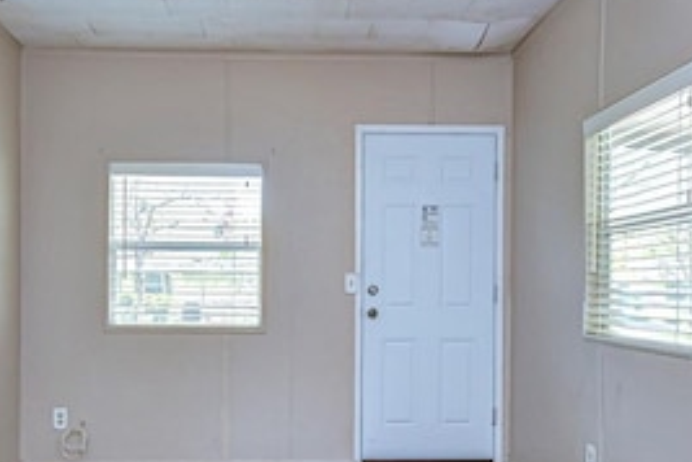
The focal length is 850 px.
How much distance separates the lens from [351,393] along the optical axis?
17.2ft

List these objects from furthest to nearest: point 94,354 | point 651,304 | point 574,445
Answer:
point 94,354
point 574,445
point 651,304

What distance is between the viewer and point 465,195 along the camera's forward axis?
5394 mm

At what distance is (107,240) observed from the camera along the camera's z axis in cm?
516

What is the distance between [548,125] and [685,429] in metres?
2.10

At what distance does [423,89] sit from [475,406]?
2.01 meters

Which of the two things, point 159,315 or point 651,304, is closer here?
point 651,304

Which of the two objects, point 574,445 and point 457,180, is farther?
point 457,180

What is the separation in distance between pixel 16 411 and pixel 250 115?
228 centimetres

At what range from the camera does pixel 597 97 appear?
3.98 meters

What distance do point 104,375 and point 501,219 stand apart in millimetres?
2635

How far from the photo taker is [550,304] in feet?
15.1

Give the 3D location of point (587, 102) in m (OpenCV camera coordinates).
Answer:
(1.13, -0.60, 4.12)

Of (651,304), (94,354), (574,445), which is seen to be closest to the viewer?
(651,304)

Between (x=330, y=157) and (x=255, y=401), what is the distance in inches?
62.1

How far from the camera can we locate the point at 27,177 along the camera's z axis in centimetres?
513

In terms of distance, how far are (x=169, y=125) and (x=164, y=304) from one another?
3.62 feet

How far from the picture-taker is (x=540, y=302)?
479 centimetres

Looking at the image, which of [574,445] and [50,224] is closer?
[574,445]

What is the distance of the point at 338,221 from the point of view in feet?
17.4

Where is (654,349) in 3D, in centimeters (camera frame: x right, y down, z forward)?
(117, 46, 330)

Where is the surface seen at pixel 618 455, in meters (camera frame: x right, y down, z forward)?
(1.15, 0.96, 3.64)

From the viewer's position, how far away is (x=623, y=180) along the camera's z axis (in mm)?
3738
